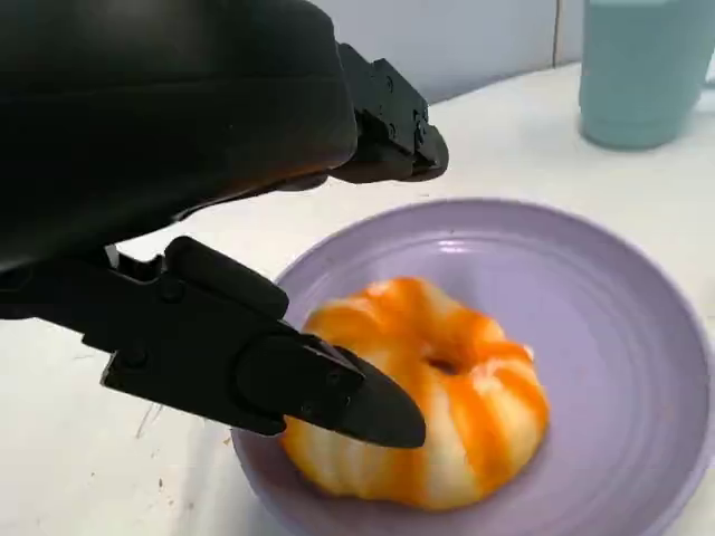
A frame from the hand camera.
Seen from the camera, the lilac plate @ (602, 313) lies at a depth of 207 millimeters.
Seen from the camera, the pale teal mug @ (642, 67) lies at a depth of 273 millimeters.
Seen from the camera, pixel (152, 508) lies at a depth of 196 millimeters.
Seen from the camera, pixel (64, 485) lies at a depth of 214 millimeters.
